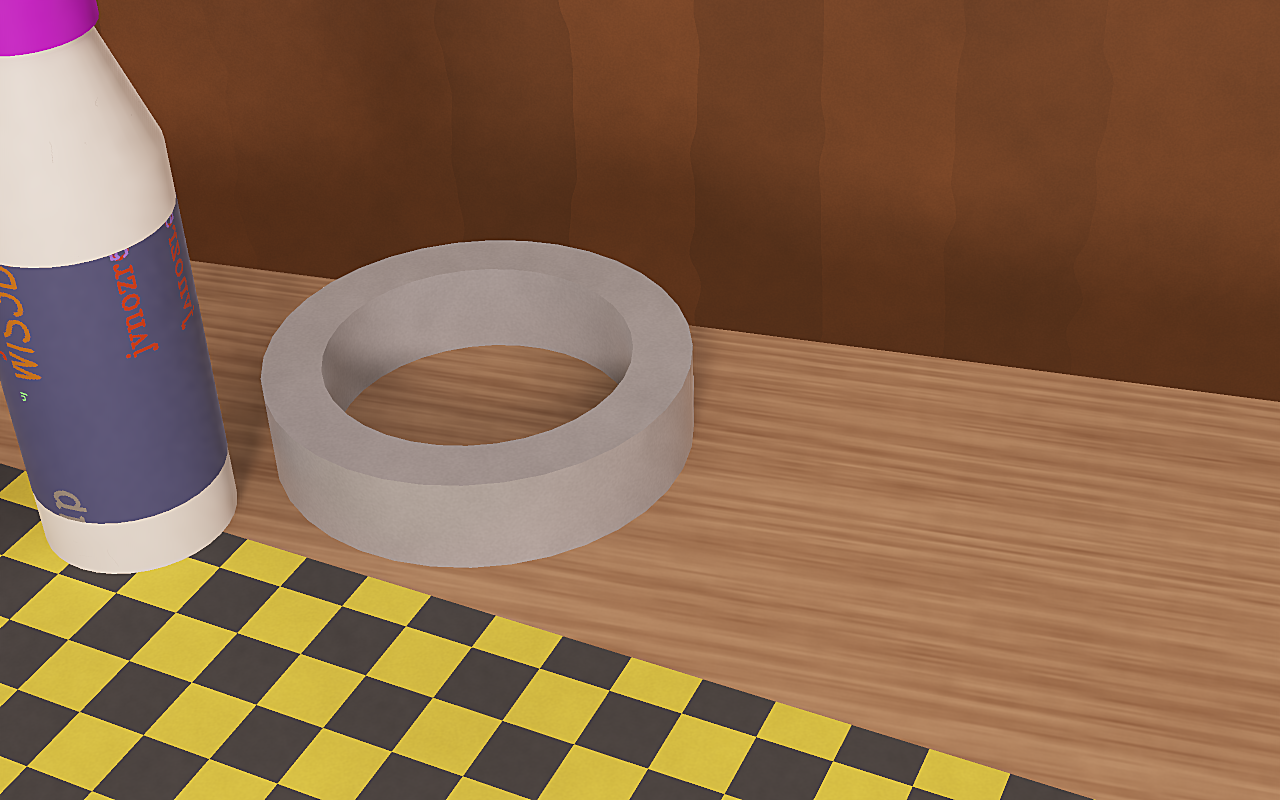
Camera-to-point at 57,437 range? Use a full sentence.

The point at 57,437 lies at roughly 39.6cm from the camera.

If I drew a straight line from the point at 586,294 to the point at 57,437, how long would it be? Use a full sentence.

The distance separating the point at 586,294 and the point at 57,437 is roughly 13.9cm.

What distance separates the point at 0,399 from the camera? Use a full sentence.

The point at 0,399 is at a depth of 47.6cm.

